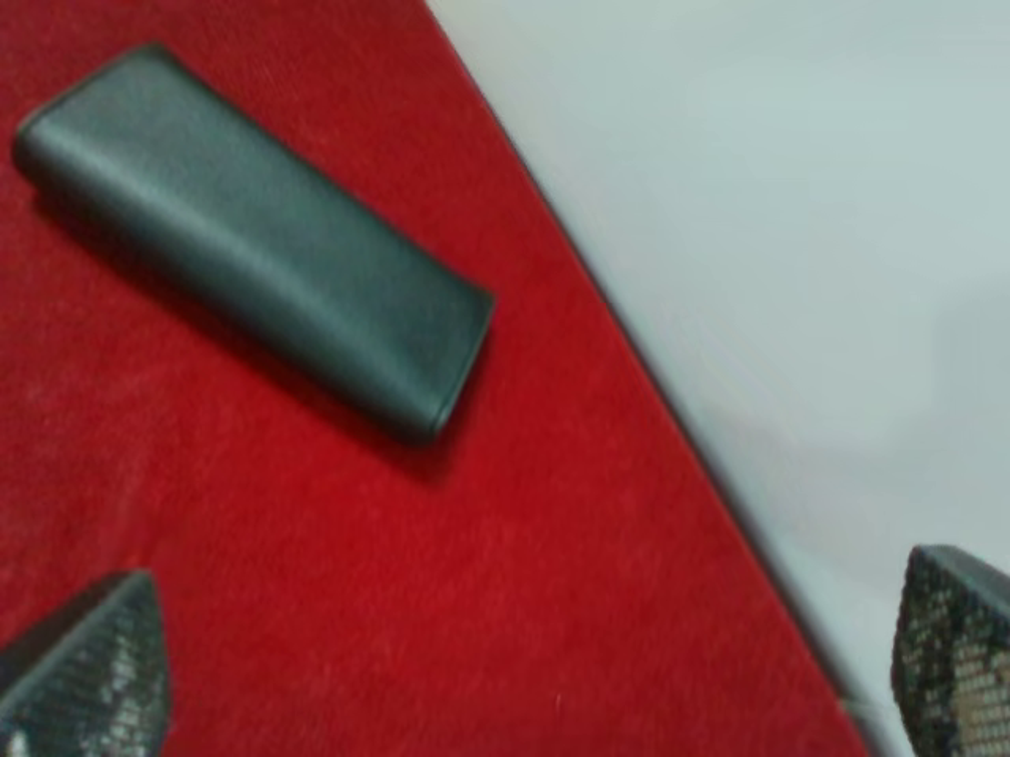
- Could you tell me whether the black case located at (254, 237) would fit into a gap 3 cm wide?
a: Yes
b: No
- b: No
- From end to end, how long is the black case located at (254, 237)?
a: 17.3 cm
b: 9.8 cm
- a: 17.3 cm
